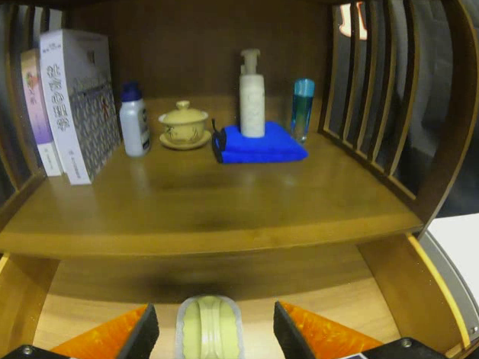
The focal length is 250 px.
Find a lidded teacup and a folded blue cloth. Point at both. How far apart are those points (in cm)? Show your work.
Lidded teacup: pixel (184, 123), depth: about 35.6 cm
Folded blue cloth: pixel (262, 145), depth: about 36.3 cm
Gap in the image plane: about 12.4 cm
Depth gap = 36.3 - 35.6 = 0.7 cm
Distance = sqrt(gap in the image plane^2 + depth gap^2) = sqrt(12.4^2 + 0.7^2) = 12.4 cm
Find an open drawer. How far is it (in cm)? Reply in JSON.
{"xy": [403, 285], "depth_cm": 23.3}
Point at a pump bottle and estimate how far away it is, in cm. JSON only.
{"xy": [252, 96], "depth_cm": 37.1}
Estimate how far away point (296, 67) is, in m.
0.409
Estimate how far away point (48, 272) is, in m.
0.295
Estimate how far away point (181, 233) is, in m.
0.240
